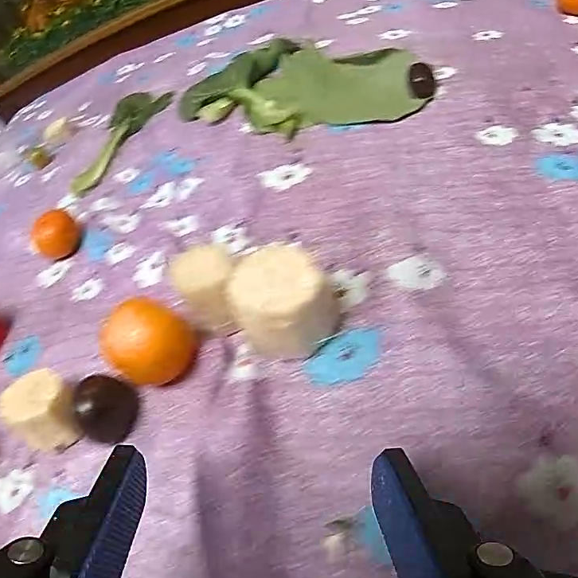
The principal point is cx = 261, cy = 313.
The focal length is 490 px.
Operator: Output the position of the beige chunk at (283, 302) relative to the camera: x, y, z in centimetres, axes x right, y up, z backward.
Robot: (0.9, 0.9, -16.1)
